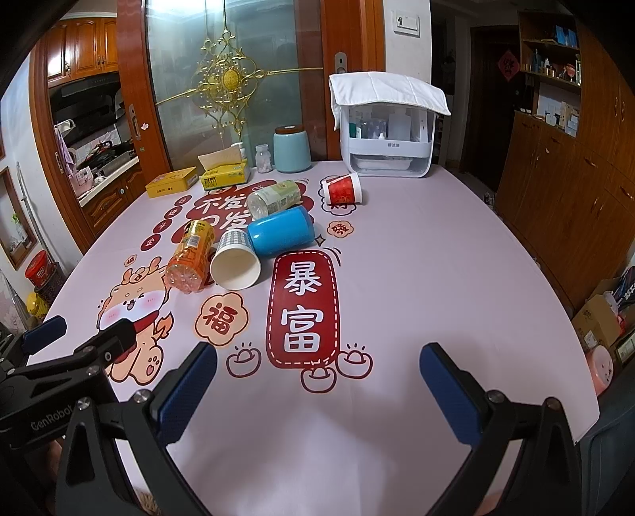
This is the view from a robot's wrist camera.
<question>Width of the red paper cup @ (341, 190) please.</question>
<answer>Approximately 79 mm</answer>
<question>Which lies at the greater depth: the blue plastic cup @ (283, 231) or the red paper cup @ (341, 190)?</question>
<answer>The red paper cup</answer>
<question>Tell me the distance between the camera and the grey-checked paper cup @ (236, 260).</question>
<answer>Approximately 332 mm</answer>
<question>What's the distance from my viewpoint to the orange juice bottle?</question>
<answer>Approximately 332 mm</answer>
